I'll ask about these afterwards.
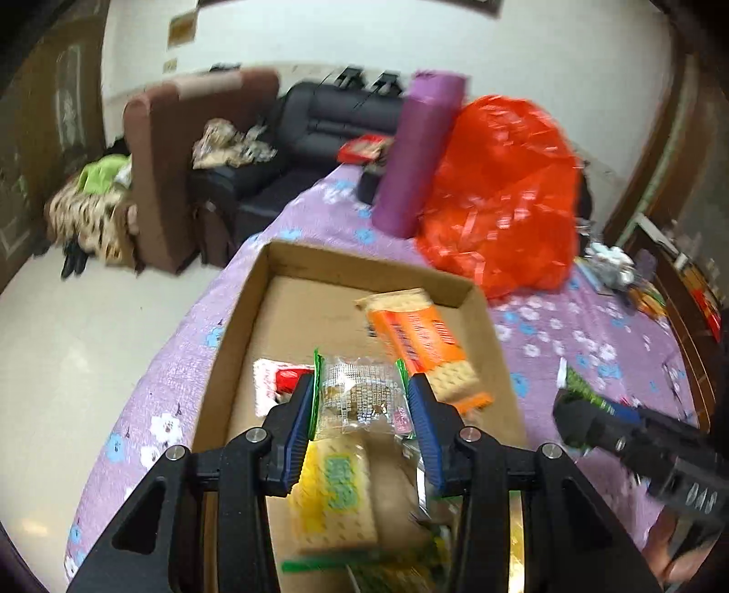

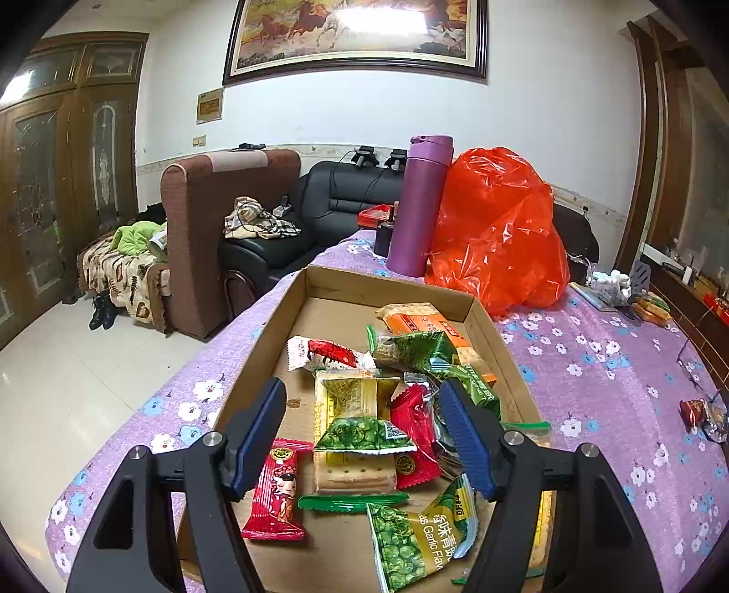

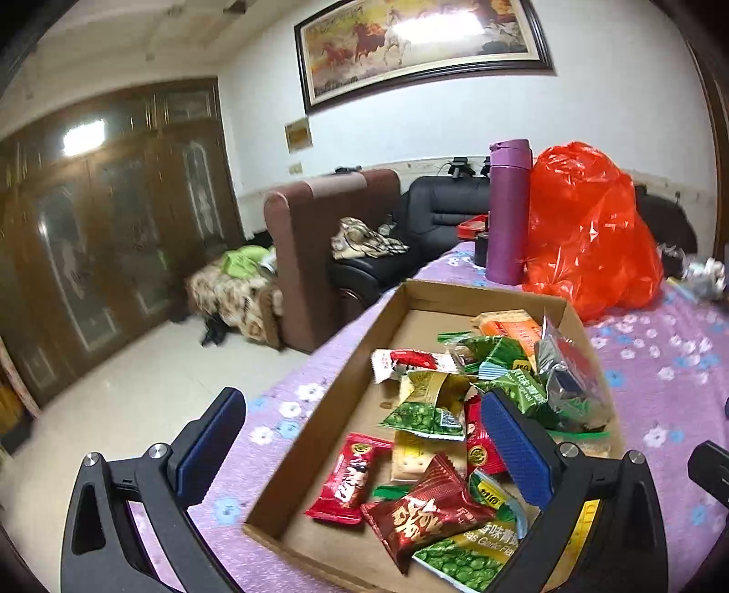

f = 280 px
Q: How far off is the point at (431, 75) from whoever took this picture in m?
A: 1.312 metres
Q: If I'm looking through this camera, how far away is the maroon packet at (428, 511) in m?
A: 0.104 metres
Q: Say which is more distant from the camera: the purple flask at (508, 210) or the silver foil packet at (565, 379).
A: the purple flask
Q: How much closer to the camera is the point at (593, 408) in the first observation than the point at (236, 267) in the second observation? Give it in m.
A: 1.129 metres
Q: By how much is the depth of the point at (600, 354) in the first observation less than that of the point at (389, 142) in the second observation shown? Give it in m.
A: 1.268 metres
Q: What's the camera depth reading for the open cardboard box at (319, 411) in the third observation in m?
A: 0.182 metres
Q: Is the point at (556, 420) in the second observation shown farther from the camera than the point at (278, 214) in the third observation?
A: no
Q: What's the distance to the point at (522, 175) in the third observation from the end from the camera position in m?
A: 0.264 metres
